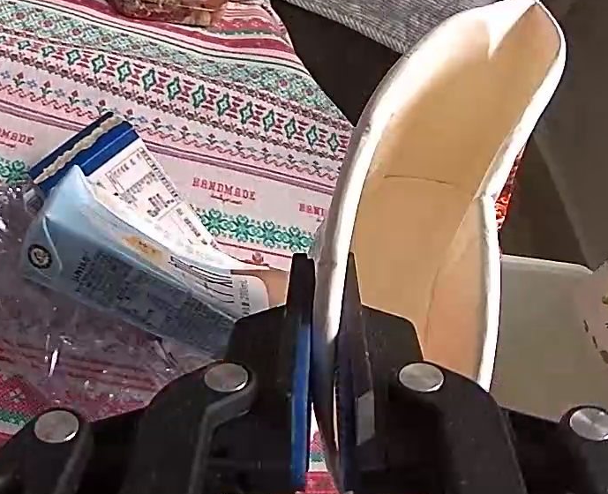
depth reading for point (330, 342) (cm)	11
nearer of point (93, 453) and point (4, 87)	point (93, 453)
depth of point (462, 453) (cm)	7
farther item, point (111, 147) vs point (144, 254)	point (111, 147)
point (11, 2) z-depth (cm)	32
